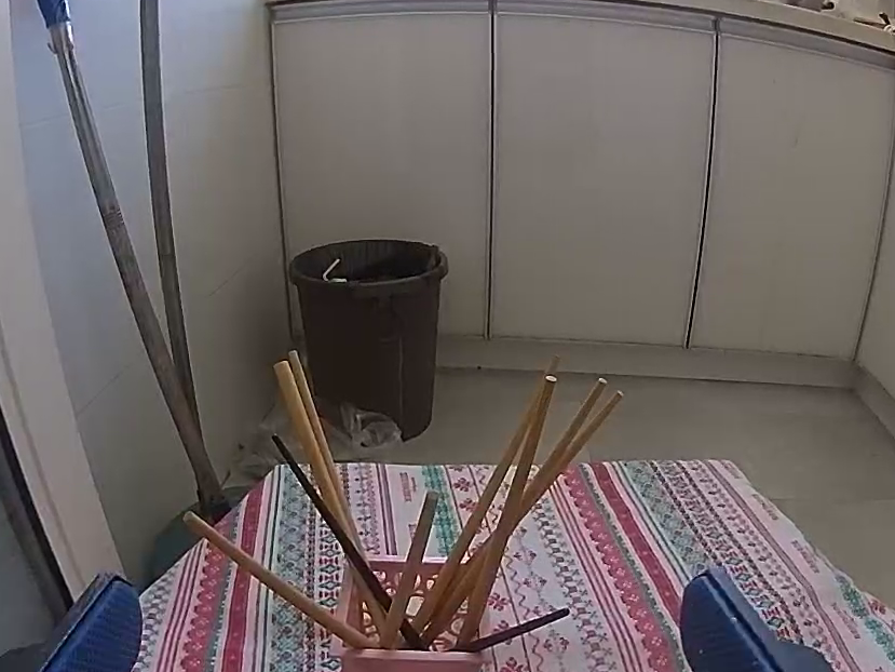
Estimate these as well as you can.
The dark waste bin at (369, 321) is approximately 21.5cm in width.
